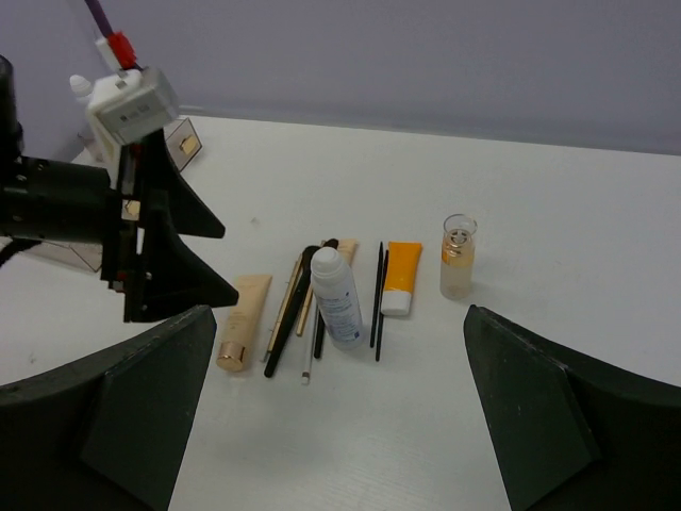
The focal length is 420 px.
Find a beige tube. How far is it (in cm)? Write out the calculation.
Position in the image: (251, 286)
Opposite edges: (229, 316), (256, 325)
Span in the image = √((256 - 229)² + (325 - 316)²) = 28 px
Real span ≈ 3.5 cm
Depth = focal length · real span / span in the image = 420 · 3.5 / 28 = 52.5 cm
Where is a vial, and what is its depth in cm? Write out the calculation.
Position in the image: (460, 226)
Opposite edges: (442, 255), (473, 258)
Span in the image = √((473 - 442)² + (258 - 255)²) = 31 px
Real span ≈ 3.5 cm
Depth = focal length · real span / span in the image = 420 · 3.5 / 31 = 47.4 cm
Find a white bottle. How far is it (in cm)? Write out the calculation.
Position in the image: (332, 281)
Opposite edges: (317, 303), (356, 293)
Span in the image = √((356 - 317)² + (303 - 293)²) = 40 px
Real span ≈ 4.0 cm
Depth = focal length · real span / span in the image = 420 · 4.0 / 40 = 42.0 cm
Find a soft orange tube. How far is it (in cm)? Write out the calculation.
Position in the image: (402, 261)
Opposite edges: (386, 276), (414, 280)
Span in the image = √((414 - 386)² + (280 - 276)²) = 28 px
Real span ≈ 3.4 cm
Depth = focal length · real span / span in the image = 420 · 3.4 / 28 = 51.0 cm
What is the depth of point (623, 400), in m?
0.064
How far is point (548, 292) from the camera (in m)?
0.500
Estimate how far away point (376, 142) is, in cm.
73.5
